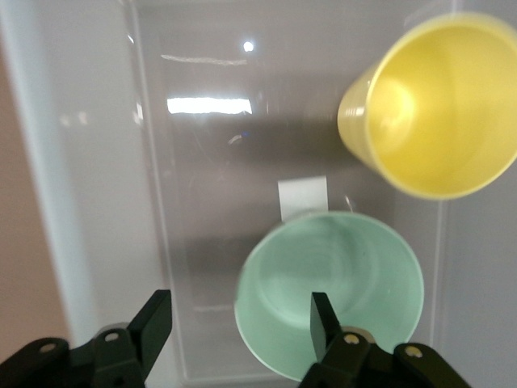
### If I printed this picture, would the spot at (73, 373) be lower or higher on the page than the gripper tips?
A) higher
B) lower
B) lower

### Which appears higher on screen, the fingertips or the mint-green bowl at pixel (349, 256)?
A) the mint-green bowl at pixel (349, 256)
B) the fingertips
A) the mint-green bowl at pixel (349, 256)

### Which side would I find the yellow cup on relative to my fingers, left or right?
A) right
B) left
A) right

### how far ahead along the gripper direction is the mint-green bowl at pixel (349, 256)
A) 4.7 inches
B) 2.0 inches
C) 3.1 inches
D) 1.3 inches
C) 3.1 inches

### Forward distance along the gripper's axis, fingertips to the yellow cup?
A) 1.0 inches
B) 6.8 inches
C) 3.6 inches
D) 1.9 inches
D) 1.9 inches

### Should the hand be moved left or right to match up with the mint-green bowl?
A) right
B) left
A) right

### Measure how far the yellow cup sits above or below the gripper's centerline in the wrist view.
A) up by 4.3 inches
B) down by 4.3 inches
A) up by 4.3 inches

